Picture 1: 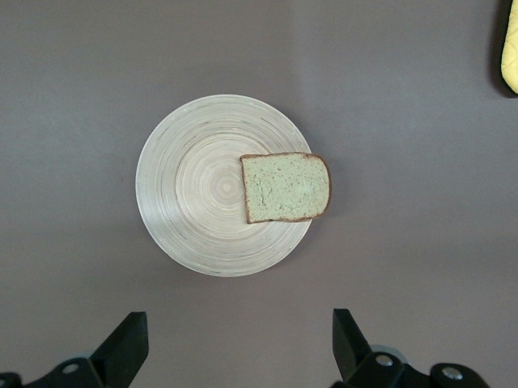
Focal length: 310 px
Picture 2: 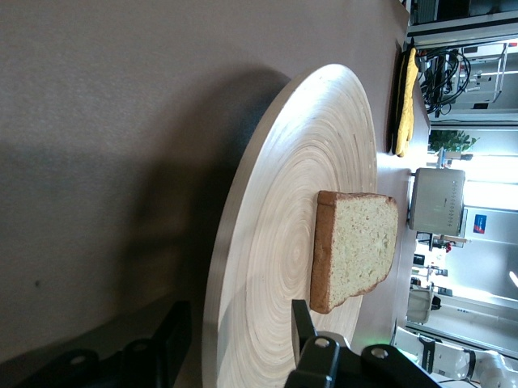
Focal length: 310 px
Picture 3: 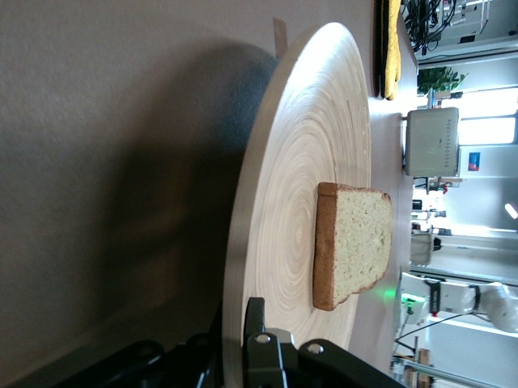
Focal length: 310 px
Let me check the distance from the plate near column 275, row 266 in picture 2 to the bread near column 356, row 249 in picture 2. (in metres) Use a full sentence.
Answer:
The vector from the plate near column 275, row 266 in picture 2 to the bread near column 356, row 249 in picture 2 has a length of 0.119 m.
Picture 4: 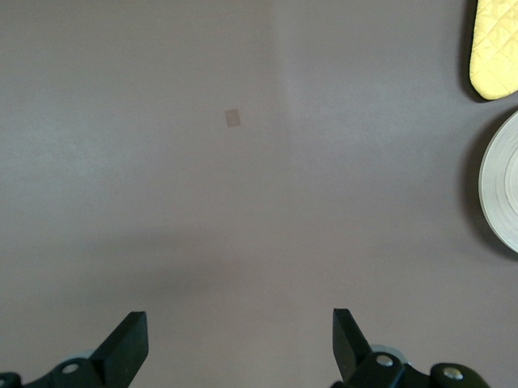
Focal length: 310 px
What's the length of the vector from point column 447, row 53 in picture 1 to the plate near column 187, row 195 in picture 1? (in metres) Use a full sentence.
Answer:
distance from point column 447, row 53 in picture 1 to the plate near column 187, row 195 in picture 1 is roughly 0.497 m
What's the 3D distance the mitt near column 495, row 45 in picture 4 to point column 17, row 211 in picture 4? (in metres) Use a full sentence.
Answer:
As the crow flies, the mitt near column 495, row 45 in picture 4 to point column 17, row 211 in picture 4 is 0.890 m.
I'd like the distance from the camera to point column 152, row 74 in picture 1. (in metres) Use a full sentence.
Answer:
The distance between the camera and point column 152, row 74 in picture 1 comes out to 0.536 m.
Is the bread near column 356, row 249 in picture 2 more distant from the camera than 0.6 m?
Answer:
No.
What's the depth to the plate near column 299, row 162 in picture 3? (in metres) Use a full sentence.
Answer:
From the lens, the plate near column 299, row 162 in picture 3 is about 0.237 m away.
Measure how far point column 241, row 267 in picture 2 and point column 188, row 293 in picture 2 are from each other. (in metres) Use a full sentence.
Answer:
The real-world distance between point column 241, row 267 in picture 2 and point column 188, row 293 in picture 2 is approximately 0.033 m.
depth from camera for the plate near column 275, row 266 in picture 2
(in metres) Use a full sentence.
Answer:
The plate near column 275, row 266 in picture 2 sits 0.234 m from the camera.
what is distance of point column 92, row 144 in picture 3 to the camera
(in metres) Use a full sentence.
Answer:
The distance between the lens and point column 92, row 144 in picture 3 is 0.114 m.
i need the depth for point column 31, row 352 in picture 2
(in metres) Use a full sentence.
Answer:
The camera is separated from point column 31, row 352 in picture 2 by 0.108 m.
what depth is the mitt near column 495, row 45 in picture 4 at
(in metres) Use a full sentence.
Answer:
Relative to the camera, the mitt near column 495, row 45 in picture 4 sits at a depth of 0.519 m.
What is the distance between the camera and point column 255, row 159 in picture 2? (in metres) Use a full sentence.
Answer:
Relative to the camera, point column 255, row 159 in picture 2 sits at a depth of 0.142 m.
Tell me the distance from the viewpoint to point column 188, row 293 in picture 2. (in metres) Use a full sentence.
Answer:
In camera coordinates, point column 188, row 293 in picture 2 has a depth of 0.174 m.
